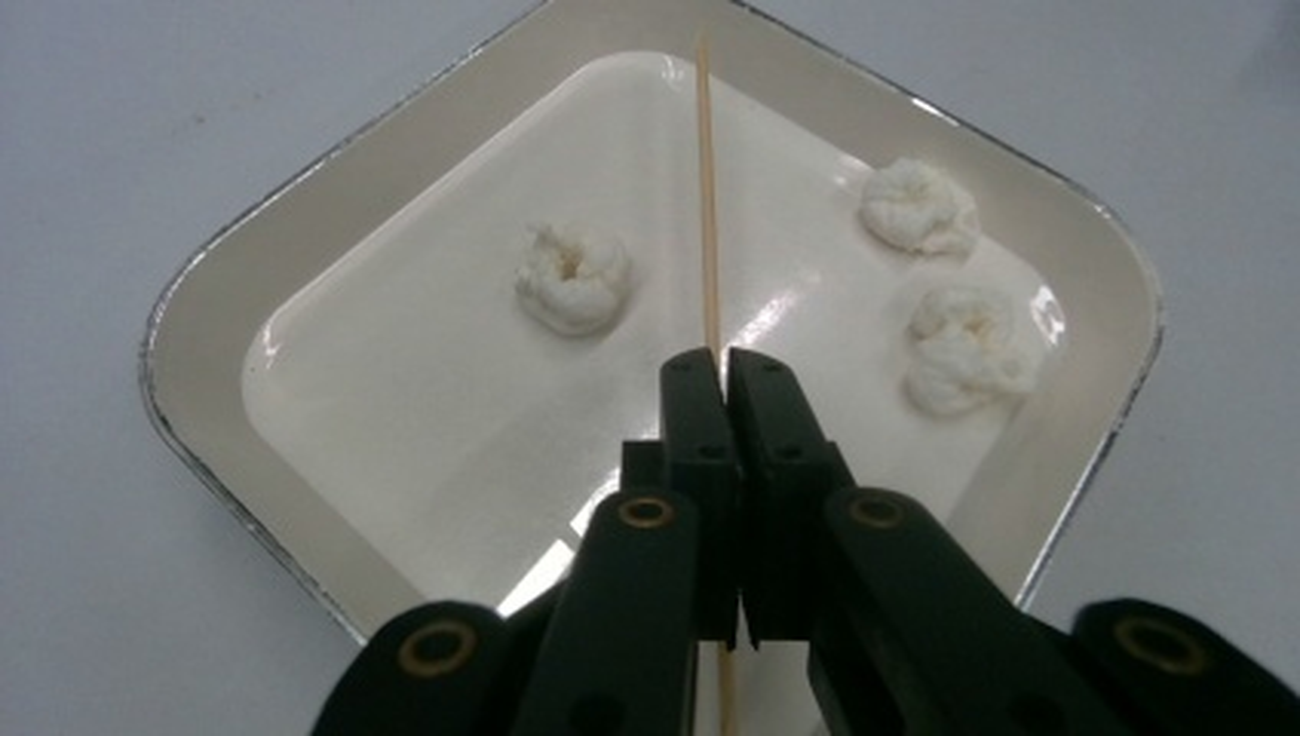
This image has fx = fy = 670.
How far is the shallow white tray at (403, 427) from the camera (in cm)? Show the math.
Actual size ~ 18.7 cm
Edges: (148, 336), (1149, 280)
Apparent size = sqrt((1149 - 148)**2 + (336 - 280)**2) = 1003 px
Distance from the camera = focal length * actual size / apparent size = 670 * 18.7 / 1003 = 12.5 cm
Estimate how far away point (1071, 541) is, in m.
0.125
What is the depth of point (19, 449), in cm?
12.7
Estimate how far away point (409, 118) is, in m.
0.144
